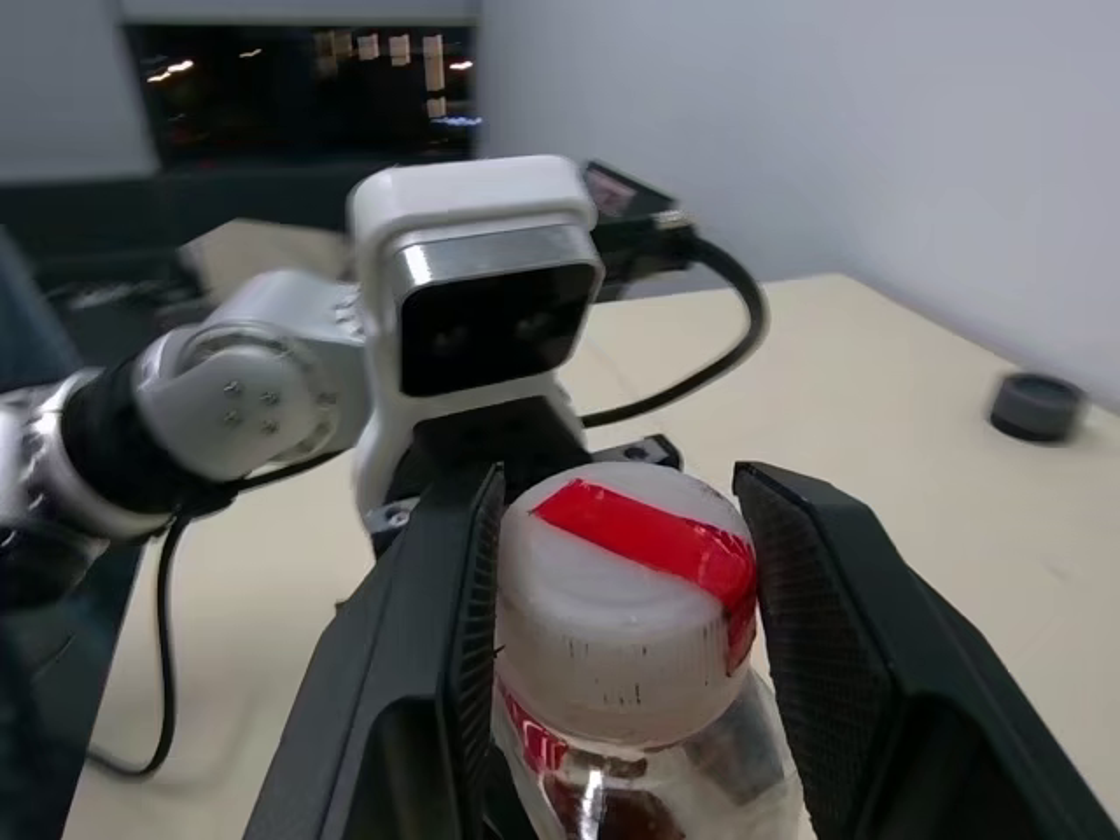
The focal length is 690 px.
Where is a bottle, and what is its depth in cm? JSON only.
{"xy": [639, 727], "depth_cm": 8.5}
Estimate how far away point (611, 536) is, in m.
0.09
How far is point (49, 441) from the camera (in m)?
0.23
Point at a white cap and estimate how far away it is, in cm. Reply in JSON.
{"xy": [623, 639], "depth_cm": 7.9}
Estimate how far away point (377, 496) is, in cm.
18.3
